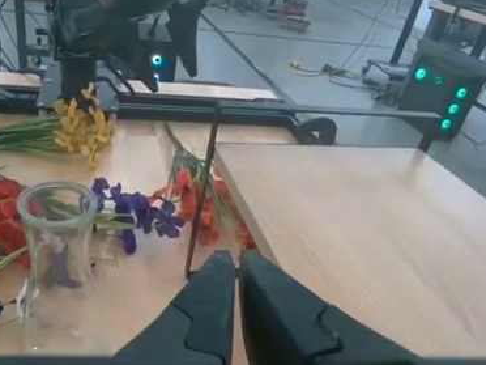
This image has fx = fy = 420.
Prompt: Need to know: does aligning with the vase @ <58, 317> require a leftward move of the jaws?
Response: yep

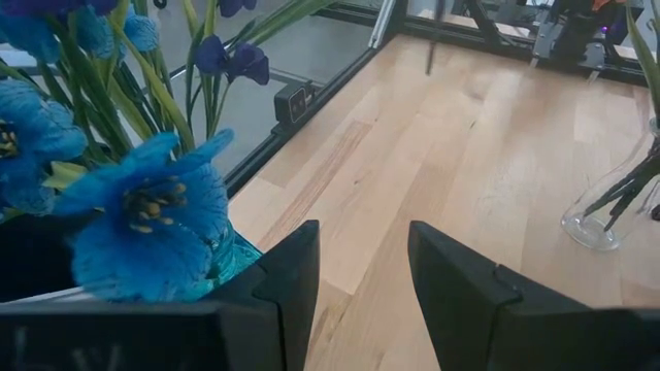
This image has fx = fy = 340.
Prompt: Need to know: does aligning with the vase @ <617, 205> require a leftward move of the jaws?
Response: nope

